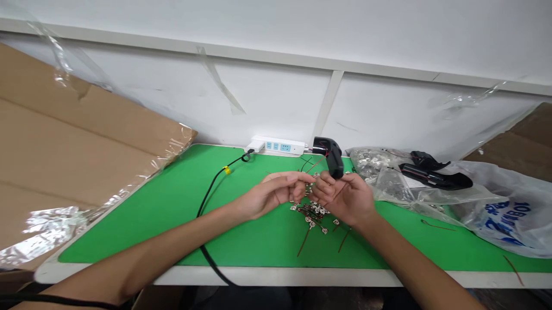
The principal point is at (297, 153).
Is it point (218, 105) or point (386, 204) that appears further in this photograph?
point (218, 105)

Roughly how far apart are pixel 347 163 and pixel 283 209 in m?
0.289

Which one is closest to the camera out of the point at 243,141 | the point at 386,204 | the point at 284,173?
the point at 284,173

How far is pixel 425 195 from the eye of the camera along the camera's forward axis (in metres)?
0.338

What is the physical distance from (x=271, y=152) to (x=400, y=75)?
1.426 feet

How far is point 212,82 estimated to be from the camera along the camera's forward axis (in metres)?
0.333

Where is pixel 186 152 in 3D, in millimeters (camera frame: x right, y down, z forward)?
(-342, -6, 421)

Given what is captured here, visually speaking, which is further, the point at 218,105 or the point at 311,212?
the point at 218,105

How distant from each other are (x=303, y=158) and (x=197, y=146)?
35.3 cm

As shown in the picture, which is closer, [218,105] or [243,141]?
[218,105]

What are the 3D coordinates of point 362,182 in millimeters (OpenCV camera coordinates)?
(113, 65, 235)

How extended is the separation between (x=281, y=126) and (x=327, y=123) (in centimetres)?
14.6

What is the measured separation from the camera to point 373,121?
438mm

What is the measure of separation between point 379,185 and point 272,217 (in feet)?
0.945

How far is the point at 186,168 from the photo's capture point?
1.202 ft

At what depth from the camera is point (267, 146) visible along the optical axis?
18.13 inches

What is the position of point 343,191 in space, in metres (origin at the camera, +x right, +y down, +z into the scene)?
(0.087, 0.094, 0.257)

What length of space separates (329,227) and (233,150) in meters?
0.396

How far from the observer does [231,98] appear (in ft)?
1.197

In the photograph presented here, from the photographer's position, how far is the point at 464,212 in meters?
0.345

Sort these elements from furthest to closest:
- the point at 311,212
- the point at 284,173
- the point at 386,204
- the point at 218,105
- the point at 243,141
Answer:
the point at 243,141 > the point at 218,105 > the point at 386,204 > the point at 311,212 > the point at 284,173

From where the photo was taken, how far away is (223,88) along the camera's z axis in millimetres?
344

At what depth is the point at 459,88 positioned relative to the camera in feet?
1.110
